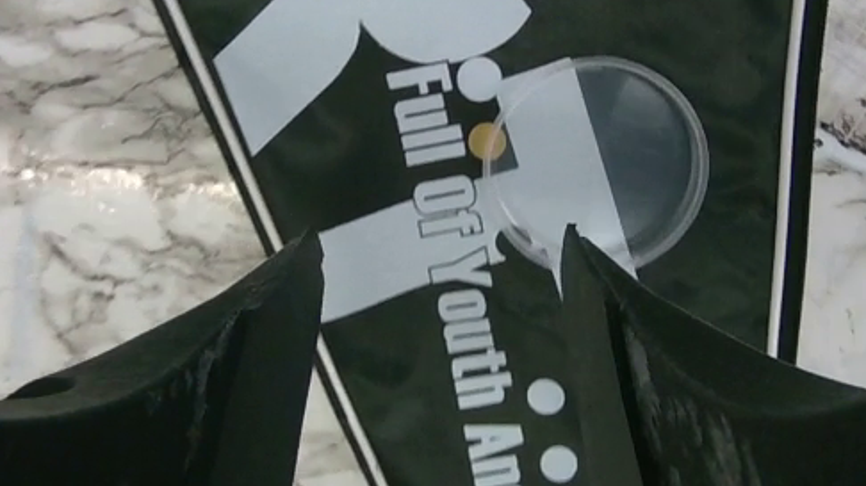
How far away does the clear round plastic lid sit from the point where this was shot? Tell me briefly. About 21.4 centimeters from the camera.
